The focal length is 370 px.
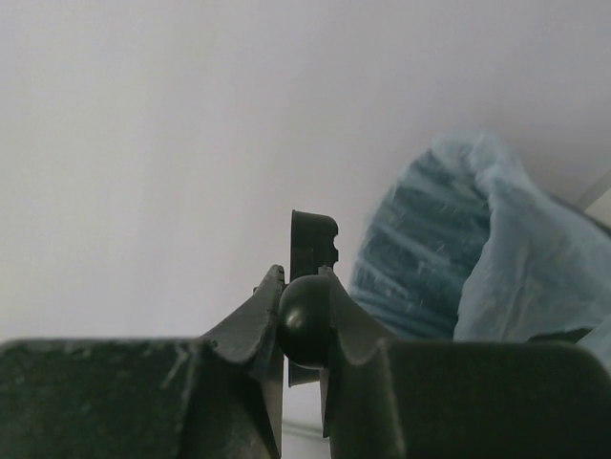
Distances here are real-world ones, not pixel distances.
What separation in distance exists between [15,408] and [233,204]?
52.4cm

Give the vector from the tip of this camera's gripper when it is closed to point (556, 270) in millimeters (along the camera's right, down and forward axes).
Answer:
(154, 6, 76)

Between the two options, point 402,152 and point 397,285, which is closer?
point 397,285

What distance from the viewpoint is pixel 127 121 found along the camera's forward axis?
1.571 feet

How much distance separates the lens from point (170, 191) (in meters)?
0.541

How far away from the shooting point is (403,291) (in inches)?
16.80

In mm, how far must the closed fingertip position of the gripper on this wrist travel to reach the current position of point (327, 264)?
52

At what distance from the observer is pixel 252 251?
1.967ft

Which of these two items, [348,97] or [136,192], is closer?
[348,97]

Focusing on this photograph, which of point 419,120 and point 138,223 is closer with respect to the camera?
point 419,120

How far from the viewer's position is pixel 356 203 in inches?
20.67

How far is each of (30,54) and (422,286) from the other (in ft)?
1.763

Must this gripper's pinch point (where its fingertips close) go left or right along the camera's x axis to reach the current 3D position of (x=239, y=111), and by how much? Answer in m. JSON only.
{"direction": "left", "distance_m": 0.082}

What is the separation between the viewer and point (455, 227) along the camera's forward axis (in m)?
0.413

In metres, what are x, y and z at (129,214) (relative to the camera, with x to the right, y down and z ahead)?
(-0.276, -0.027, 0.575)

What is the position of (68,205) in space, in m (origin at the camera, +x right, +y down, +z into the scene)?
(-0.372, -0.042, 0.574)

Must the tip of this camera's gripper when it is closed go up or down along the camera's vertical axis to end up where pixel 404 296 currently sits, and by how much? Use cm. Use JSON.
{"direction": "down", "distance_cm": 5.6}

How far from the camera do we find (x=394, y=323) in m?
0.410

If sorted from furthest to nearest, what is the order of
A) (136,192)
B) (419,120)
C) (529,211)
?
(136,192) > (419,120) > (529,211)

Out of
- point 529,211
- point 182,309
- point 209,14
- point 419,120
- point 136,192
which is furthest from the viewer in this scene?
point 182,309

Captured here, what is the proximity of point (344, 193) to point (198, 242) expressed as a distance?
0.252 meters

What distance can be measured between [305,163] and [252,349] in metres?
0.436

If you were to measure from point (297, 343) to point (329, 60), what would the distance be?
380mm

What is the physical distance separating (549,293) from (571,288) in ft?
0.039

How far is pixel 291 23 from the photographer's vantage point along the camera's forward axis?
15.38 inches

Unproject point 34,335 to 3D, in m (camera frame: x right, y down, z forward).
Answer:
(-0.597, 0.225, 0.805)

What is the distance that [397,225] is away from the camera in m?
0.420
